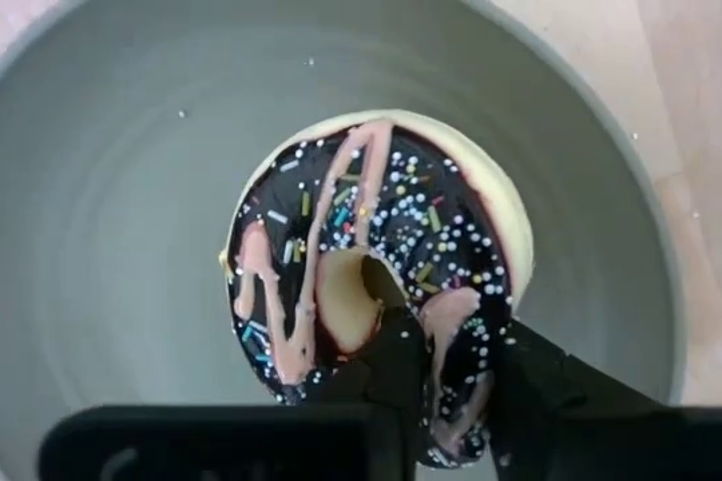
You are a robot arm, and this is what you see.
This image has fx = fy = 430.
Operator: For this frame, decide whether the end effector is aligned with the grey plate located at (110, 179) to within 4cm. Return JSON.
Robot: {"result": false}
Operator: What's the along-axis gap between the gripper tips and the grey plate in centimeters? Return JSON.
Robot: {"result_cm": 3.1}
